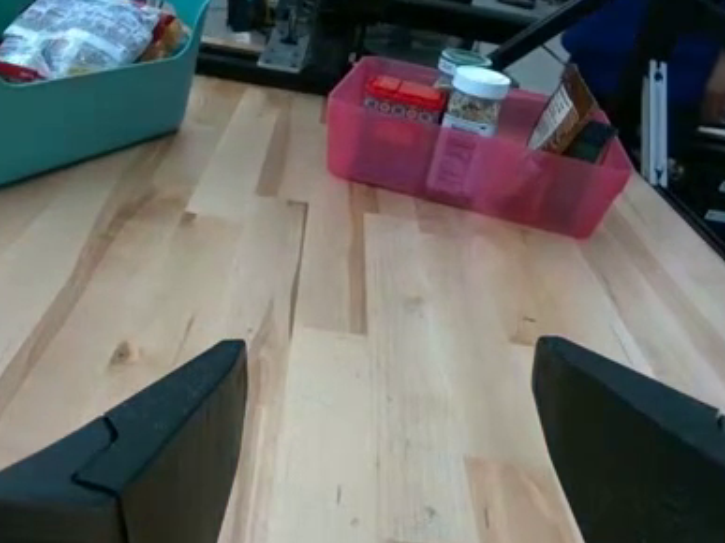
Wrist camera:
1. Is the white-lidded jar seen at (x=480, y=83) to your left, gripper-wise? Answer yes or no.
No
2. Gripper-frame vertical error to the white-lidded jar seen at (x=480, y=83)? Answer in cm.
2.1 up
